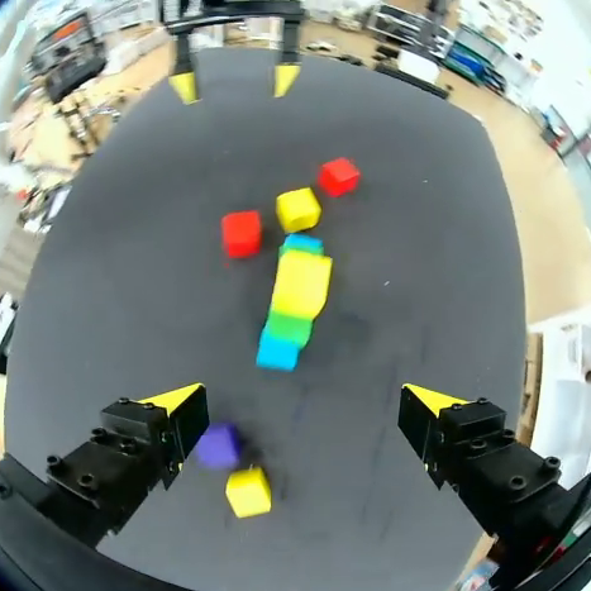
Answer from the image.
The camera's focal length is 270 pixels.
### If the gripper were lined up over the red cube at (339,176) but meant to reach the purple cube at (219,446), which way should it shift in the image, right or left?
Left.

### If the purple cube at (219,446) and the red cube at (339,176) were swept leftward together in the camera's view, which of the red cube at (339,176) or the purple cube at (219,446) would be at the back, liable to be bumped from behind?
The red cube.

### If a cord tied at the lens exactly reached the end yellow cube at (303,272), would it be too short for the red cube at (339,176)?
Yes.

